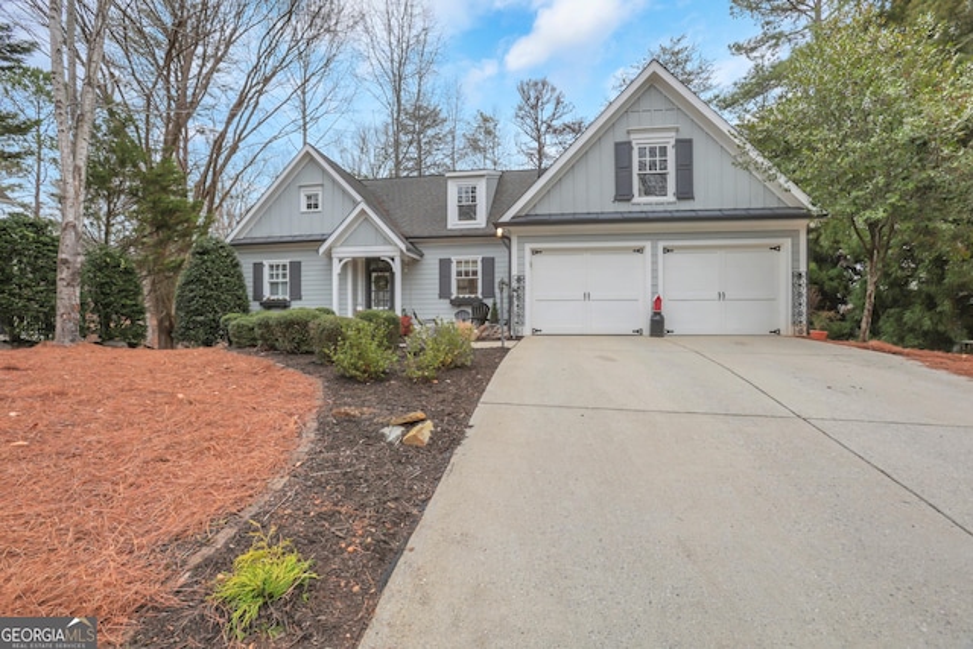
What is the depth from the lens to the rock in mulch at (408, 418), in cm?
370.5
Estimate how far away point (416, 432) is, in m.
3.387
